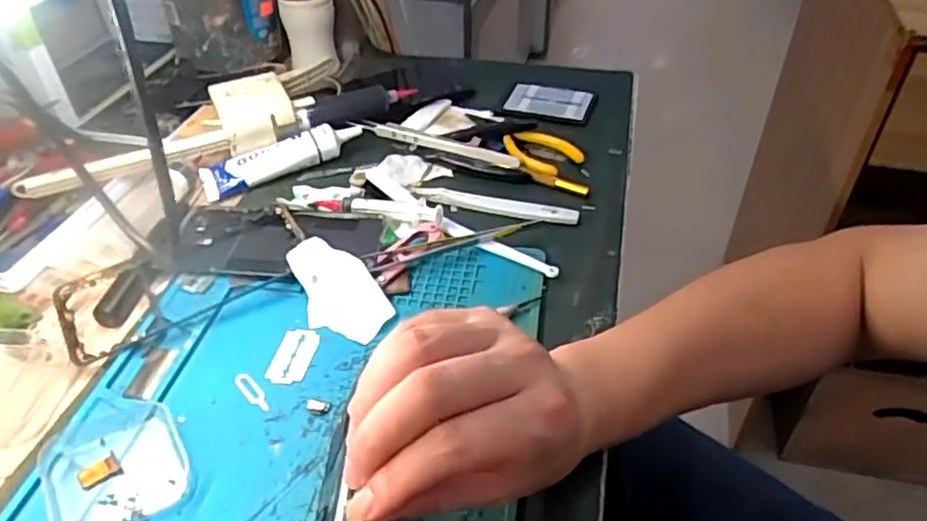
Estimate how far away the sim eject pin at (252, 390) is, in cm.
38.5
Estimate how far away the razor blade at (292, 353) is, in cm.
40.6
